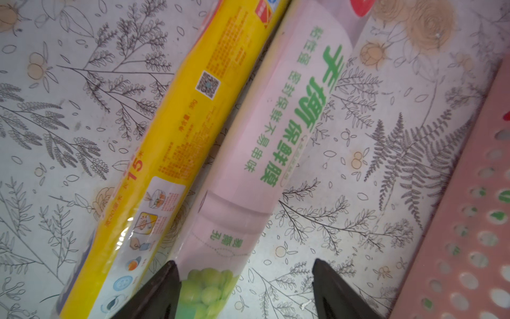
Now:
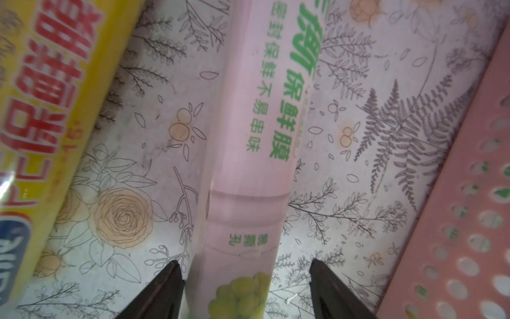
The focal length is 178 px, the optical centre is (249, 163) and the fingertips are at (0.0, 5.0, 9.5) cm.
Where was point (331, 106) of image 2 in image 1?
[343, 134]
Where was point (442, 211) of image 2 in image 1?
[445, 230]
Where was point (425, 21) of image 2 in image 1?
[425, 65]
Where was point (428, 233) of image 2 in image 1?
[433, 249]
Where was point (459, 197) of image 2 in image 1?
[460, 217]
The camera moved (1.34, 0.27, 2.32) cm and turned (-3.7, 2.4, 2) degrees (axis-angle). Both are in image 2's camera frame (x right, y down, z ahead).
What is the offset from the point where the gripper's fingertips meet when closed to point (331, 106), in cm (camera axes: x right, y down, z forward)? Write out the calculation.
In image 1: (343, 134)
Lens distortion: small, but non-square pixels can throw off triangulation
Depth by eye ~ 12.7 cm
Right of the camera ~ 5.8 cm
Down from the camera ~ -3.8 cm
From the fingertips = (right, down, depth) - fingertips = (5.8, -3.8, 12.7) - (0.0, 5.0, 9.5) = (5.8, -8.8, 3.2) cm
If I closed now, would that point be between the fingertips? no
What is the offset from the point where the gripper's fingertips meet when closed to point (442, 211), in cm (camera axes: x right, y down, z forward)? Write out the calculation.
In image 1: (445, 230)
Lens distortion: small, but non-square pixels can throw off triangulation
Depth by eye ~ 13.0 cm
Right of the camera ~ 14.1 cm
Down from the camera ~ 3.2 cm
From the fingertips = (right, down, depth) - fingertips = (14.1, 3.2, 13.0) - (0.0, 5.0, 9.5) = (14.1, -1.8, 3.5) cm
If I closed now, would that point be between the fingertips? no
